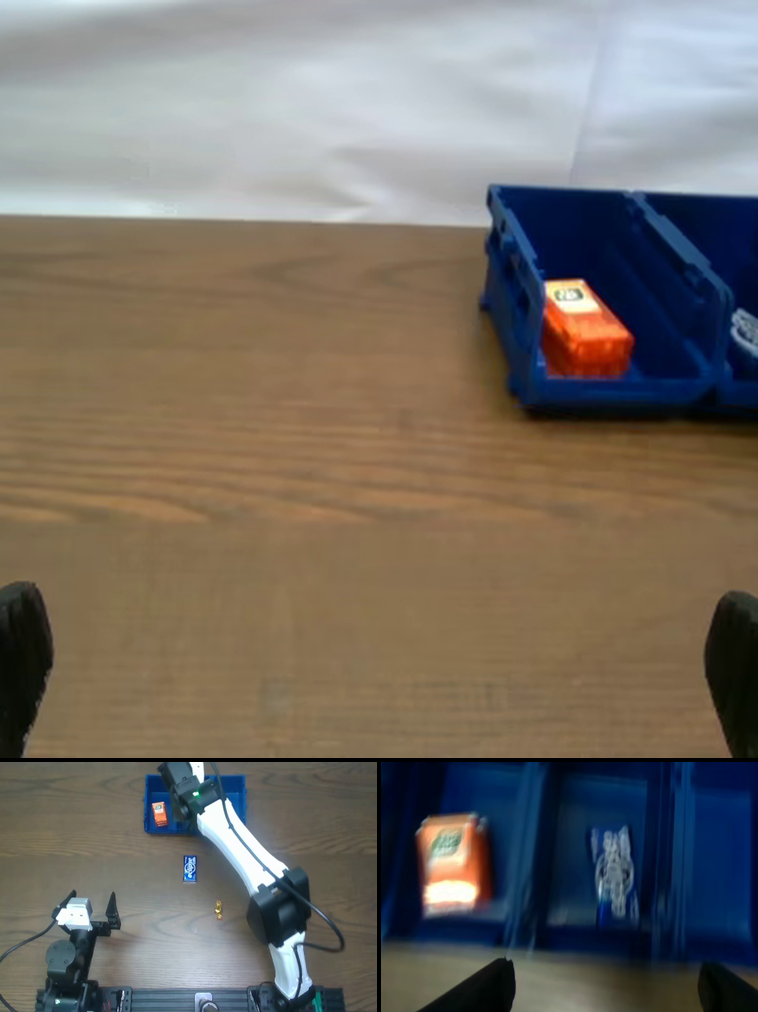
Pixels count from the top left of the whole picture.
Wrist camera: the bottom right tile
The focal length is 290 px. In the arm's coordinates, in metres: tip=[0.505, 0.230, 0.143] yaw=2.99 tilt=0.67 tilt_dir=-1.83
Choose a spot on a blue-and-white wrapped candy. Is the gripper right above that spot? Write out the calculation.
Blue-and-white wrapped candy: at (615, 876)
Going straight down, the gripper lands at: (596, 937)
Error right in the image ~ 0.013 m
Error up in the image ~ 0.049 m
Image right, in the arm's axes = (cos(yaw), sin(yaw)) = (cos(2.99), sin(2.99)) = (-0.989, 0.151)
Image up, in the arm's axes = (-sin(yaw), cos(yaw)) = (-0.151, -0.989)
Move = error right * image right + error up * image up = 0.013 * (-0.989, 0.151) + 0.049 * (-0.151, -0.989) = (-0.020, -0.046) m
Goal = tip + move = (0.505, 0.230) + (-0.020, -0.046) = (0.485, 0.184) m
Distance to move = sqrt((-0.020)**2 + (-0.046)**2) = 0.050 m
Lined up (within 0.02 m)? 0.050 >= 0.02, so no
